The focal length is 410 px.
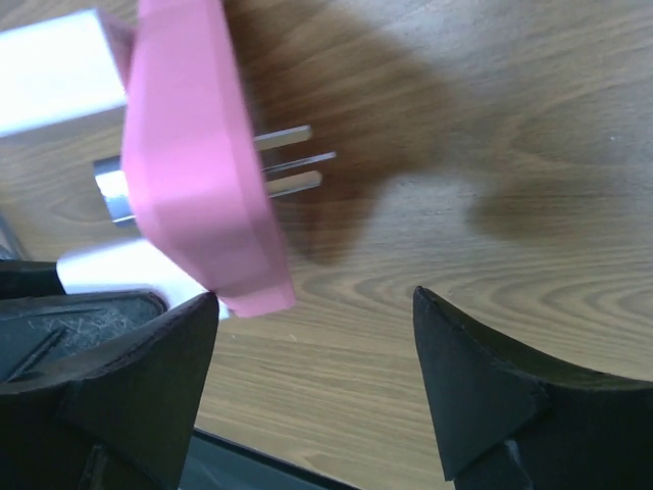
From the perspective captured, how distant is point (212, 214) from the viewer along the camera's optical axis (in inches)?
3.86

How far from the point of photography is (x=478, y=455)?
0.085m

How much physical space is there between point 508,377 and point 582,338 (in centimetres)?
11.9

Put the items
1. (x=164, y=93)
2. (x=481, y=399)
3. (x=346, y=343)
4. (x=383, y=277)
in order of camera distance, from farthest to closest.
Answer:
(x=346, y=343)
(x=383, y=277)
(x=164, y=93)
(x=481, y=399)

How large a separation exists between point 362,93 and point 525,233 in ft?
0.280

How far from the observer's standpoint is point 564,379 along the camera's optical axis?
0.218 feet

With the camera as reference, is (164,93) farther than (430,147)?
No

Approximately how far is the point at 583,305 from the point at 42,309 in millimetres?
208

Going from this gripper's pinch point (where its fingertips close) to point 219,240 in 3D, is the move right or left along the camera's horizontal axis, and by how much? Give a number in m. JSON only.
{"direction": "left", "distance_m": 0.023}

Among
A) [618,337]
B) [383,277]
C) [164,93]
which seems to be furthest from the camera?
[383,277]

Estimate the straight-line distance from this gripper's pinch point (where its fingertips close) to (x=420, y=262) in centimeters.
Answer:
6.3

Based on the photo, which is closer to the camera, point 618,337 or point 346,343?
point 618,337

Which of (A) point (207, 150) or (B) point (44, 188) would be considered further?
(B) point (44, 188)

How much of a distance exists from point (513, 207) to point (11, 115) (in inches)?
6.90

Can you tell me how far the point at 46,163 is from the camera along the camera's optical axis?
1.048 ft

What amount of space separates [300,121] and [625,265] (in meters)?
0.142

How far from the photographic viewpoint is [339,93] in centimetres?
16.8

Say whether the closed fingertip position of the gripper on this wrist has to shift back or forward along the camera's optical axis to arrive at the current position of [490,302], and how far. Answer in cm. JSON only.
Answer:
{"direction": "forward", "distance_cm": 2.9}

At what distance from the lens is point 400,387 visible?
234 mm

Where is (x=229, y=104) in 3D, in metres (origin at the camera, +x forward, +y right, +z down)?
(0.103, -0.026, -0.037)

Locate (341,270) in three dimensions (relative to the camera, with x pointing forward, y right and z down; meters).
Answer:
(0.214, 0.007, 0.012)

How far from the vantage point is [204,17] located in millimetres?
131

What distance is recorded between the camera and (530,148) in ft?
0.465

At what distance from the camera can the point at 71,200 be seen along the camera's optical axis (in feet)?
1.070

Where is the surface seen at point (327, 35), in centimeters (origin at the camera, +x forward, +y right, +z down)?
(15.9, -0.1, -8.4)

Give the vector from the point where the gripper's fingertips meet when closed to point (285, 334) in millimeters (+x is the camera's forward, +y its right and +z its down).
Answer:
(116, -23, 38)

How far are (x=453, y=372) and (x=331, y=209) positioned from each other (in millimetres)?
114
